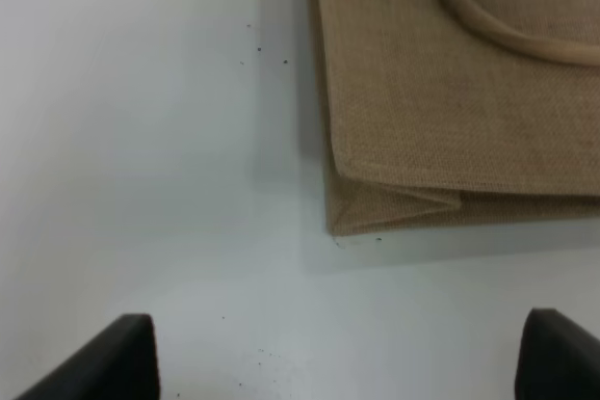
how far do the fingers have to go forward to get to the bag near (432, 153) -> 8.5 inches
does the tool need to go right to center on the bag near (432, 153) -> yes
